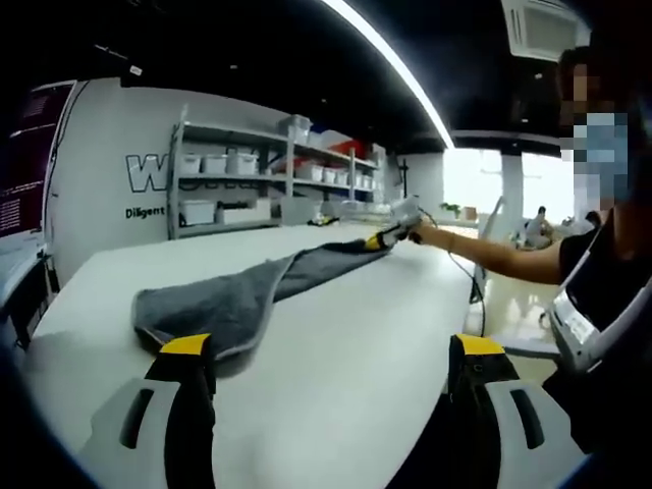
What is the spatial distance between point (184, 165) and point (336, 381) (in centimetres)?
246.1

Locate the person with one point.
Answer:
(601,255)

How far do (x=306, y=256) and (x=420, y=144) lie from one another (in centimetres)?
627.3

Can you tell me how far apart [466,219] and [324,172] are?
8.675ft

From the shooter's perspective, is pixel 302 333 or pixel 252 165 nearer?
pixel 302 333

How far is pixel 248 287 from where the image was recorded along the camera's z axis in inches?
13.76

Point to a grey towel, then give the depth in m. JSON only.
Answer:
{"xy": [229, 303], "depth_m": 0.287}

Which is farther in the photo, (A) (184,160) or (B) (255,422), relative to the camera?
(A) (184,160)

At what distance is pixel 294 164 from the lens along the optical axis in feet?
12.054

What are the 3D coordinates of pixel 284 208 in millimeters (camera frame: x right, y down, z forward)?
(-546, -423, 2523)

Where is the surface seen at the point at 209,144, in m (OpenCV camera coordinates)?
(-1.636, -1.344, 2.366)

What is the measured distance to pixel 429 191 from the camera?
5550 mm

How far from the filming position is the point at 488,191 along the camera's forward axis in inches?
176.69

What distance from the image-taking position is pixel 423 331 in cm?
24.5

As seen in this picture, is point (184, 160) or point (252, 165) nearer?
point (184, 160)

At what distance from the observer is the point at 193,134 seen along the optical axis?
1972 millimetres

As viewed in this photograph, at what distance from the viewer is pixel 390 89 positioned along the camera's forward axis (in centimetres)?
292.6

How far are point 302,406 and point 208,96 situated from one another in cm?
345.6

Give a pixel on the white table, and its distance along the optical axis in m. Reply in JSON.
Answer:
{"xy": [357, 316], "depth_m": 0.295}

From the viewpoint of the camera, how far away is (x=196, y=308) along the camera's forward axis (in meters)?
0.249
